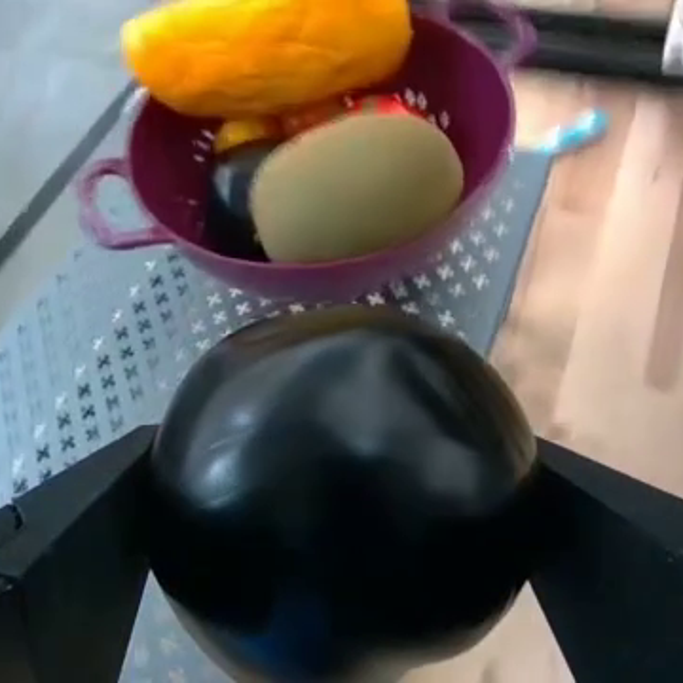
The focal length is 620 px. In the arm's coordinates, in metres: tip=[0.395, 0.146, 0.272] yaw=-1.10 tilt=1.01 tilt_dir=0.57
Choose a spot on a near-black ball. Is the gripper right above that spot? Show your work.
Near-black ball: at (338, 484)
Spot straight below the gripper: (333, 454)
Error right in the image ≈ 0.002 m
Error up in the image ≈ -0.020 m
Image right, in the arm's axes = (cos(yaw), sin(yaw)) = (cos(-1.10), sin(-1.10)) = (0.454, -0.891)
Image up, in the arm's axes = (-sin(yaw), cos(yaw)) = (0.891, 0.454)
Move = error right · image right + error up · image up = 0.002 · (0.454, -0.891) + (-0.020) · (0.891, 0.454) = (-0.017, -0.011) m
Goal = tip + move = (0.395, 0.146) + (-0.017, -0.011) = (0.378, 0.135) m
Length of the move = √((-0.017)² + (-0.011)²) = 0.02025 m
Lined up (within 0.02 m)? 0.02025 ≥ 0.02, so no
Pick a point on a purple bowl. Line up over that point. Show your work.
Purple bowl: at (264, 279)
Spot straight below the gripper: (333, 454)
Error right in the image ≈ -0.023 m
Error up in the image ≈ 0.092 m
Image right, in the arm's axes = (cos(yaw), sin(yaw)) = (cos(-1.10), sin(-1.10)) = (0.454, -0.891)
Image up, in the arm's axes = (-sin(yaw), cos(yaw)) = (0.891, 0.454)
Move = error right · image right + error up · image up = -0.023 · (0.454, -0.891) + 0.092 · (0.891, 0.454) = (0.072, 0.062) m
Goal = tip + move = (0.395, 0.146) + (0.072, 0.062) = (0.467, 0.208) m
Length of the move = √(0.072² + 0.062²) = 0.095 m
Lined up to begin with (within 0.02 m)? 0.095 ≥ 0.02, so no
